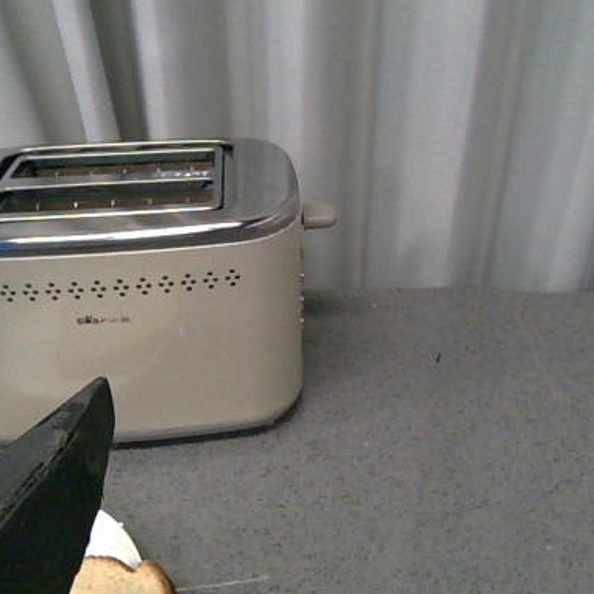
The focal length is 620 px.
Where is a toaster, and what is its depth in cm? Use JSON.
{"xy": [136, 264], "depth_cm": 36.3}
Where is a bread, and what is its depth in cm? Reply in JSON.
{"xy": [111, 591], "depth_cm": 32.9}
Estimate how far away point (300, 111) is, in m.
0.542
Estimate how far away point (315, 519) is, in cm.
39.9
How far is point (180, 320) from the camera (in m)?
0.387
